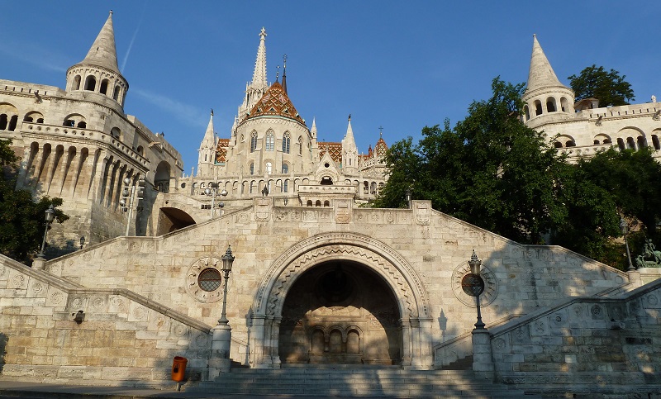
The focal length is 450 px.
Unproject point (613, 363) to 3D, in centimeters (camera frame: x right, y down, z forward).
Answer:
(830, 483, 1315)

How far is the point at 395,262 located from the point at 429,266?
134 cm

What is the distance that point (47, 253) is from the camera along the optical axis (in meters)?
29.0

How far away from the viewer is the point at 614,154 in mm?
29672

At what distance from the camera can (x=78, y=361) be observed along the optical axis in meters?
13.1

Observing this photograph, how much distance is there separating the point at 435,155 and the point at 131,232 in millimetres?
23284

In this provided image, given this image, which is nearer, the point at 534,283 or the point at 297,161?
the point at 534,283

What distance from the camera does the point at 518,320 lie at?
14.0 m

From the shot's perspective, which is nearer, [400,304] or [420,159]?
[400,304]

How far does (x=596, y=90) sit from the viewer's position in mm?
51844

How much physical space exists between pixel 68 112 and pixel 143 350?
32.5 meters

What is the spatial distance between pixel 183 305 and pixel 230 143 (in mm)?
59787

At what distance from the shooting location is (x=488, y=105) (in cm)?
2591

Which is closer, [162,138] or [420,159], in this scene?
[420,159]

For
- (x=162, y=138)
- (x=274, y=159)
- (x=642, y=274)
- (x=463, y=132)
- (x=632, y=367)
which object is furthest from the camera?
(x=274, y=159)

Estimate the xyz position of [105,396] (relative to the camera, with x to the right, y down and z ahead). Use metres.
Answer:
(-4.96, 4.33, 9.88)

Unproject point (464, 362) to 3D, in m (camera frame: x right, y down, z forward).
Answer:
(4.68, 5.68, 15.62)

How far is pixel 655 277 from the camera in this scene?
55.2ft

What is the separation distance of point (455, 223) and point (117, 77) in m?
35.8

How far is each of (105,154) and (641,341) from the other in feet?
112

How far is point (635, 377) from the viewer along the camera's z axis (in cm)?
1294

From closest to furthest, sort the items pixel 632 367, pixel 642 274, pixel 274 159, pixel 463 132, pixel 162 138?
1. pixel 632 367
2. pixel 642 274
3. pixel 463 132
4. pixel 162 138
5. pixel 274 159

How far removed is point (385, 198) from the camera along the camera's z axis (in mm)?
27281
